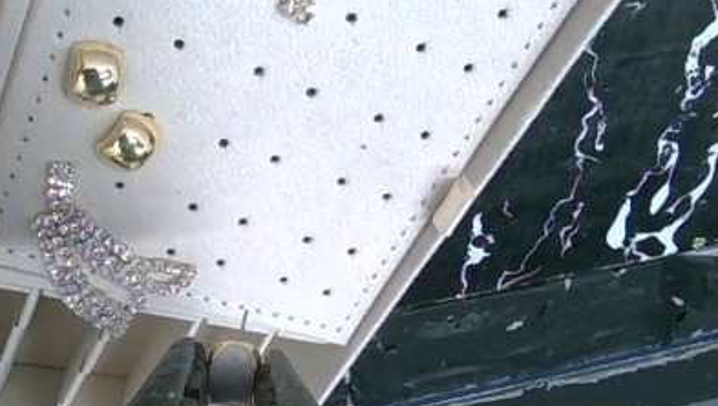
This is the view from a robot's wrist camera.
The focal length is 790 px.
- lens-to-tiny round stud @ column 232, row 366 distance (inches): 5
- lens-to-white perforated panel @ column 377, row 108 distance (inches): 7
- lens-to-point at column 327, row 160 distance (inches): 7
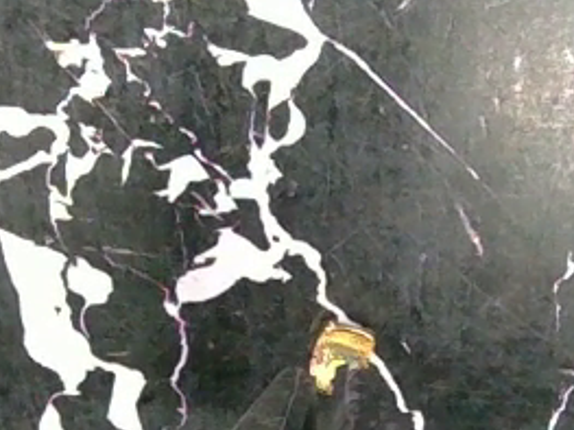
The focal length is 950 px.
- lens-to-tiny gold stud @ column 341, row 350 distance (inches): 6
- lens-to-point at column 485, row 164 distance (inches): 6
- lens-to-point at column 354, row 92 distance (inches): 6
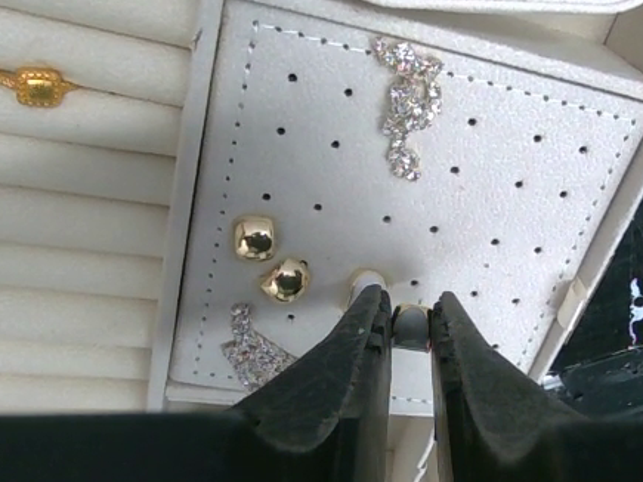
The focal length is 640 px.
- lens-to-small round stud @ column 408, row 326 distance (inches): 5
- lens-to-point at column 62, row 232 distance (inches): 6
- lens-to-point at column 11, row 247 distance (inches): 6
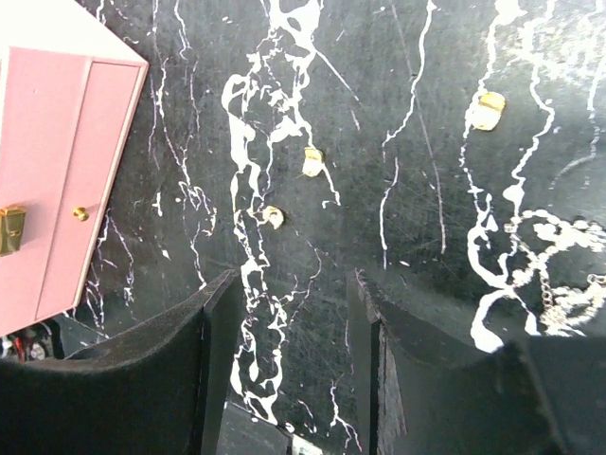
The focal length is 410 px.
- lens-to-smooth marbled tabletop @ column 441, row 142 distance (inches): 7
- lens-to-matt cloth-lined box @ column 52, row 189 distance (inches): 10
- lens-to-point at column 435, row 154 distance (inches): 7
